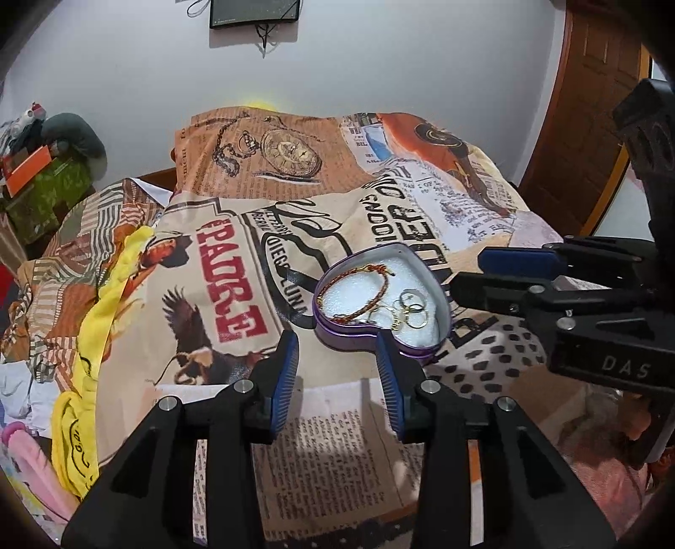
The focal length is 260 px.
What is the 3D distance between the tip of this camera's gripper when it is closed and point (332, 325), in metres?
0.041

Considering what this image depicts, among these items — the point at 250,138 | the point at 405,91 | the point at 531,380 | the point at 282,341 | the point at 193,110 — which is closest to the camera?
the point at 282,341

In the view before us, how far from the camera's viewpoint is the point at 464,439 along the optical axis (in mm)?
53

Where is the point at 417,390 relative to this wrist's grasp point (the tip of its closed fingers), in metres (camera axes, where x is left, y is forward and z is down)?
(-0.026, -0.054, 0.004)

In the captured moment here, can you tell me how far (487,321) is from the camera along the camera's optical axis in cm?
17.8

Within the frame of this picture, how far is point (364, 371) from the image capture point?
17.6 cm

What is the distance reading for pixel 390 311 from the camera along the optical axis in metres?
0.185

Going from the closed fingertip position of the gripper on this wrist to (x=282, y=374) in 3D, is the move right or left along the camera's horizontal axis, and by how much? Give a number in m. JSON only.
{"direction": "left", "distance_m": 0.020}

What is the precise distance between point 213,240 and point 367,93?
4.352ft

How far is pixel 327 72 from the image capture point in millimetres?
1008

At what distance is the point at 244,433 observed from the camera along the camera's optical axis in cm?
6.0

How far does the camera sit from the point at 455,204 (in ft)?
1.023

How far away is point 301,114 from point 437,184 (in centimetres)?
109.9

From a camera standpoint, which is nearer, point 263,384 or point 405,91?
point 263,384

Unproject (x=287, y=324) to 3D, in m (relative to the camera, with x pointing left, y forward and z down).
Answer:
(0.040, 0.199, 0.041)

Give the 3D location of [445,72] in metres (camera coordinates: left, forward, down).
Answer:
(-0.626, 1.080, -1.167)

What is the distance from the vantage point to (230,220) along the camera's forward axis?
0.823ft

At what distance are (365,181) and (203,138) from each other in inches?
12.62

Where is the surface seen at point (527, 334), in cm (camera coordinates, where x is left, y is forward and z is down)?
(-14.9, 16.0, 4.9)

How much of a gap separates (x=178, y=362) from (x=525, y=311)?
0.209 metres

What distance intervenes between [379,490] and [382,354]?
0.306 feet

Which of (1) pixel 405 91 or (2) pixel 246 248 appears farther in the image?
(1) pixel 405 91

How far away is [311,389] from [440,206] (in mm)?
275

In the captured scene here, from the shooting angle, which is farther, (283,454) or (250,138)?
(250,138)

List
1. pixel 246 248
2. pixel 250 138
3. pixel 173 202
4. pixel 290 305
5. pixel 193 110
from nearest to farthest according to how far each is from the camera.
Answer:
pixel 290 305
pixel 246 248
pixel 173 202
pixel 250 138
pixel 193 110

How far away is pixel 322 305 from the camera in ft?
0.611

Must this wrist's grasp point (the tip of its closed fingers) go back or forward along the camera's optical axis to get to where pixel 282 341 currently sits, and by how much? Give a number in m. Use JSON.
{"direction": "back", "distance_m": 0.020}
